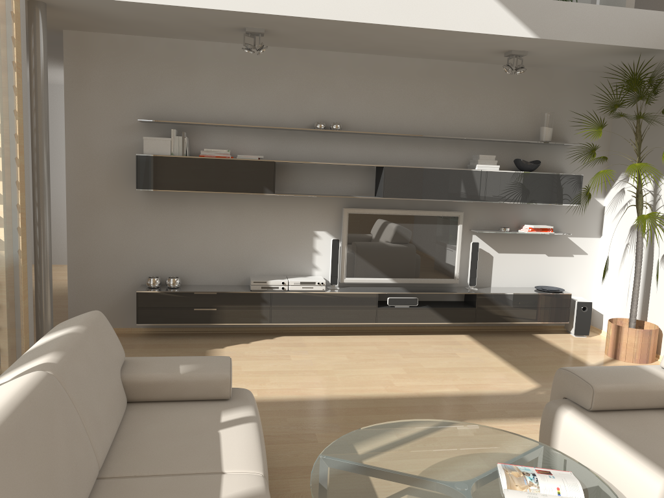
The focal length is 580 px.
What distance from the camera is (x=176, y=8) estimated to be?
4165 millimetres

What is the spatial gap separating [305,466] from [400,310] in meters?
2.65

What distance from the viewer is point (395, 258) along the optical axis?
568cm

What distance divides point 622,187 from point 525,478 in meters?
4.42

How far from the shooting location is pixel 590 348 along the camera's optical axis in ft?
18.2

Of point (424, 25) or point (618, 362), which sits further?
point (618, 362)

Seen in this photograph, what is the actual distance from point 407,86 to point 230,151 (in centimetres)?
181

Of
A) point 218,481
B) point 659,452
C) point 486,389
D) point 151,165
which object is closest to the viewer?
point 218,481

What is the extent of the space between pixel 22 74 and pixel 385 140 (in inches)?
123

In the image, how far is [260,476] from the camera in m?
2.20

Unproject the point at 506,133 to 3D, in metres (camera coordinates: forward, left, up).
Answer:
(5.80, -1.76, 1.17)

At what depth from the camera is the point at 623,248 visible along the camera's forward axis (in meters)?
5.78

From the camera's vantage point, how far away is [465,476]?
2.33 m

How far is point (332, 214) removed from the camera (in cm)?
561

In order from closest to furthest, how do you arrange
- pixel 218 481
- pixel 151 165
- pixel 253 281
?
pixel 218 481, pixel 151 165, pixel 253 281

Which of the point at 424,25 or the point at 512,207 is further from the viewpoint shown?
the point at 512,207

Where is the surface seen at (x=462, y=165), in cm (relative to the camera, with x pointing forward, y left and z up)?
(577, -131, 84)

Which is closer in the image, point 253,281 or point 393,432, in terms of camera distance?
point 393,432

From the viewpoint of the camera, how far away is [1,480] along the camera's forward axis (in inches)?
57.5

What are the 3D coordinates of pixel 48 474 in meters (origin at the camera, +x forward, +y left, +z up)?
(1.70, 0.84, -0.67)

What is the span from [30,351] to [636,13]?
196 inches

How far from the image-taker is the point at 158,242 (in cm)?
536

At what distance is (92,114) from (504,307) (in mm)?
4284
